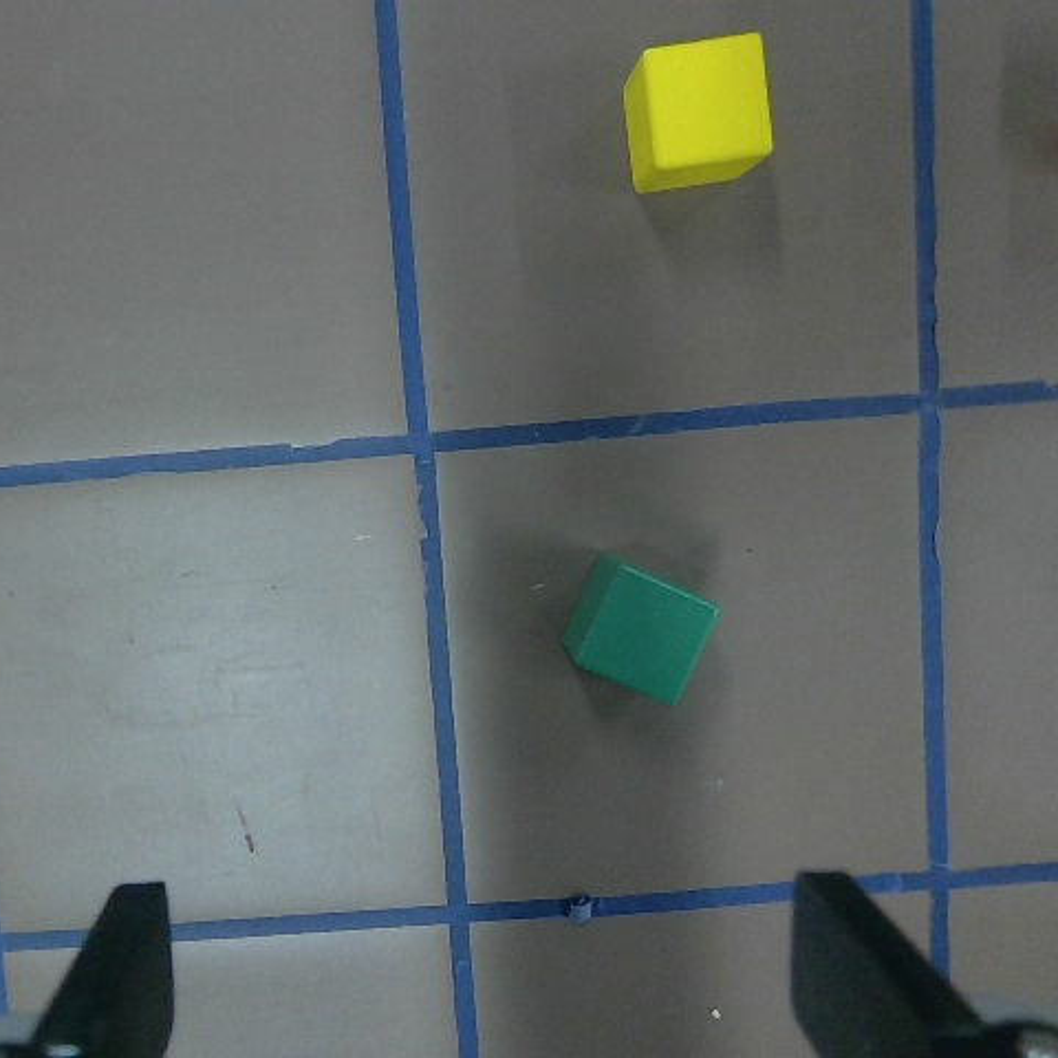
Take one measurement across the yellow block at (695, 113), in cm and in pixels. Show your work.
Physical size ≈ 6.4 cm
Edges: (623, 123), (770, 103)
Size in pixels = √((770 - 623)² + (123 - 103)²) = 148 px
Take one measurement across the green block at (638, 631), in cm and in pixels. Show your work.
Physical size ≈ 5.0 cm
Edges: (615, 683), (662, 578)
Size in pixels = √((662 - 615)² + (683 - 578)²) = 115 px
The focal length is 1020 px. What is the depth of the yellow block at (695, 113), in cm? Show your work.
Distance from the camera = focal length · physical size / size in pixels = 1020 · 6.4 / 148 = 44.1 cm
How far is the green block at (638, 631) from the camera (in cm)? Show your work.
Distance from the camera = focal length · physical size / size in pixels = 1020 · 5.0 / 115 = 44.3 cm
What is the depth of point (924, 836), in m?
0.507
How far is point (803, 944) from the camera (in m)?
0.141
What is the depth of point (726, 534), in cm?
49.4
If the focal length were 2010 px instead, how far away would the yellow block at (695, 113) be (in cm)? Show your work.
Distance from the camera = focal length · physical size / size in pixels = 2010 · 6.4 / 148 = 86.9 cm
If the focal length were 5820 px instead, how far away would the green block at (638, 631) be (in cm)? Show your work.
Distance from the camera = focal length · physical size / size in pixels = 5820 · 5.0 / 115 = 253.0 cm
